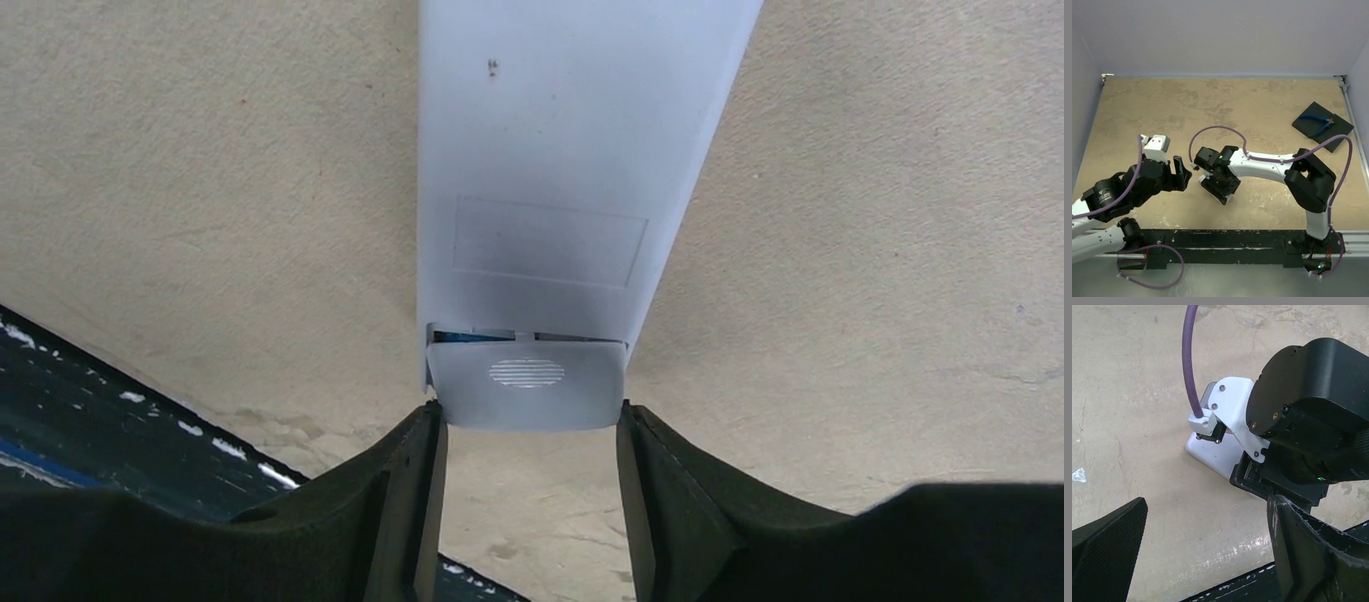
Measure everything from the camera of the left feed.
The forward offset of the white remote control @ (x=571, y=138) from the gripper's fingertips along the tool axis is 0.007 meters.
